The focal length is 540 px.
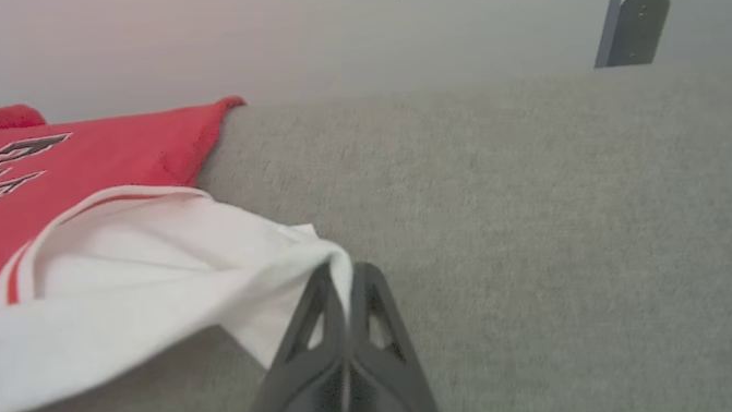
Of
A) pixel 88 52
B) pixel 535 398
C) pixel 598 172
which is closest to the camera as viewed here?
pixel 535 398

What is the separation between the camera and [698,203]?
0.765ft

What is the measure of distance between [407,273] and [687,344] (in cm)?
10.1

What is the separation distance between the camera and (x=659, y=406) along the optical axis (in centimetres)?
18.3

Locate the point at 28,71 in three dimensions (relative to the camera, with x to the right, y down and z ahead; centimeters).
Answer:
(-31.5, -12.6, 48.6)

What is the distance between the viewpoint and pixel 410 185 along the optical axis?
25.2 centimetres

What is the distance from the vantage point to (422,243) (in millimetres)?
229

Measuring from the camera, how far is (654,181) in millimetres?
242

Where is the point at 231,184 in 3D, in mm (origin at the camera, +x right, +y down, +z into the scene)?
(-67, -10, 268)

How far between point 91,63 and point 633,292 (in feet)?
1.55

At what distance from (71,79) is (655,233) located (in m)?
0.49

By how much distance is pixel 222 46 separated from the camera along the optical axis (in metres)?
0.47

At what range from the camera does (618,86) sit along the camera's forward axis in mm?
286

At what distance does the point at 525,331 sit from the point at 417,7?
1.035 ft

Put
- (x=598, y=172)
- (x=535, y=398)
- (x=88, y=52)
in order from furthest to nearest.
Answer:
1. (x=88, y=52)
2. (x=598, y=172)
3. (x=535, y=398)

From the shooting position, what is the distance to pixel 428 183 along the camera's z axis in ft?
0.83

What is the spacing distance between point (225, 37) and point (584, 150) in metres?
0.33

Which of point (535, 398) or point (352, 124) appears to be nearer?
point (535, 398)

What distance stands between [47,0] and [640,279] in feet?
1.55

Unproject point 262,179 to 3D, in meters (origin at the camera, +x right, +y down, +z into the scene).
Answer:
(-0.051, -0.013, 0.267)

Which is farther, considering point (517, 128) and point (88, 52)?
point (88, 52)

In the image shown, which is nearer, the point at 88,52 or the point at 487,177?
the point at 487,177

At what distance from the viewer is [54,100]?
51.2cm
